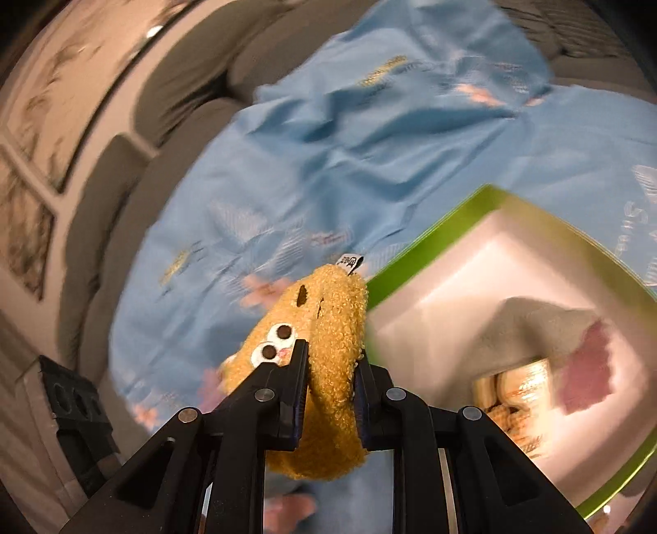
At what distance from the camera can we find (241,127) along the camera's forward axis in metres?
0.354

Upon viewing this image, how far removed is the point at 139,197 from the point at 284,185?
46.7 centimetres

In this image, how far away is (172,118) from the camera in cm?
47.5

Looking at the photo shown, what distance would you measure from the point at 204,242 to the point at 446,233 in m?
0.377

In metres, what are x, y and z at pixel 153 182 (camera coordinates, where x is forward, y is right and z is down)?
(0.499, -0.439, -0.249)

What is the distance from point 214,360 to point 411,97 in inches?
24.01

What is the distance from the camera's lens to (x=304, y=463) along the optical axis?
0.096 m

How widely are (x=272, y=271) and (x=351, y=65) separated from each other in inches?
15.08

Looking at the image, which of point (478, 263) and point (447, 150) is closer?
point (478, 263)

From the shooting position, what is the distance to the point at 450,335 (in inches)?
8.95

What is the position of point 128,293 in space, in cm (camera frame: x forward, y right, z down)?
(46.6, -47.0, 2.8)

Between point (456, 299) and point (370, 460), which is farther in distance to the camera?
point (456, 299)

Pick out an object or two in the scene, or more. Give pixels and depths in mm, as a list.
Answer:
- green-rimmed box (431,238): 236 mm

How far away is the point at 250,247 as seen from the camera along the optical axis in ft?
1.289

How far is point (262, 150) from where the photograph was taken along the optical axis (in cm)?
34.8

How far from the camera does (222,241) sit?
39.8 centimetres

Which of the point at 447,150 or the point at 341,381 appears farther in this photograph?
the point at 447,150

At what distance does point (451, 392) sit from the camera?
0.189 meters
